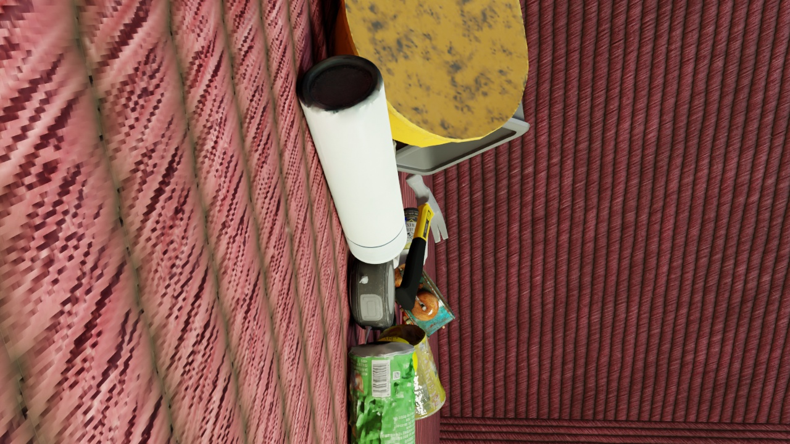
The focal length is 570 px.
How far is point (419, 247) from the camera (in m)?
0.92
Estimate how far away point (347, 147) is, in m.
0.49
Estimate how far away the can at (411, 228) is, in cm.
104.6
